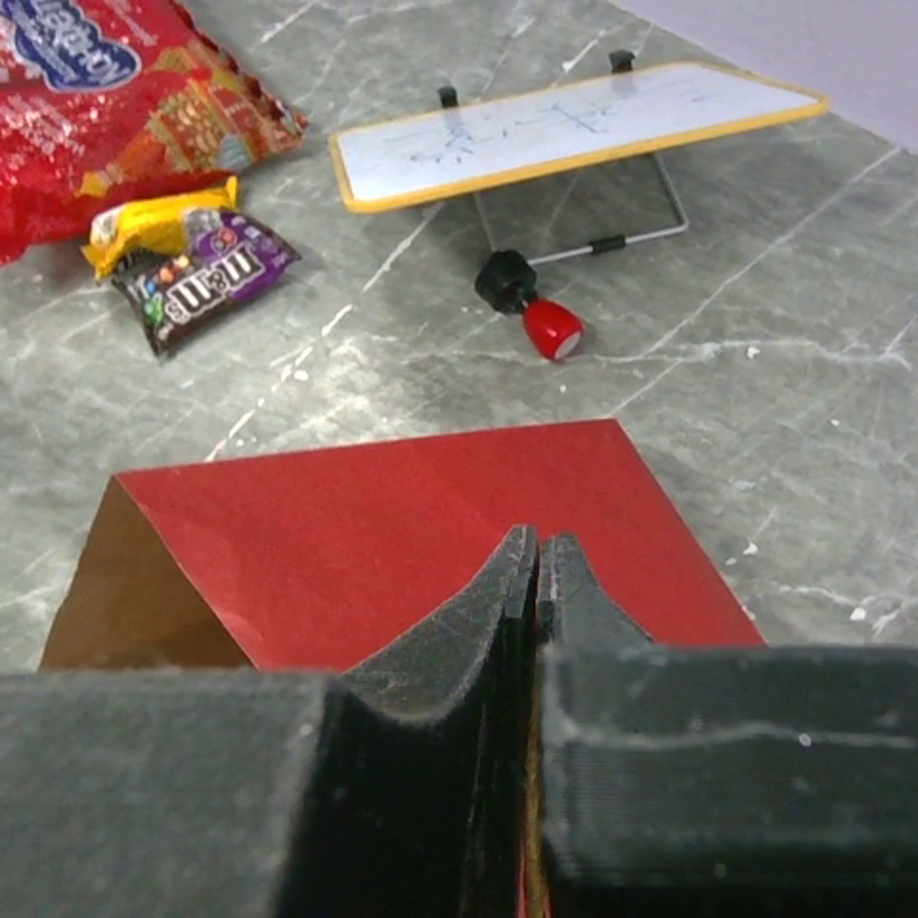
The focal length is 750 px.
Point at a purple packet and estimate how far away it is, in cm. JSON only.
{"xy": [234, 259], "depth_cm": 51.1}
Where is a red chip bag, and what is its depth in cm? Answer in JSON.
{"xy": [88, 106], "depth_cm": 49.6}
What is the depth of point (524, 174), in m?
0.415
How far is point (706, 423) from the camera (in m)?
0.517
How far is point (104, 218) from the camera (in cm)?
50.2
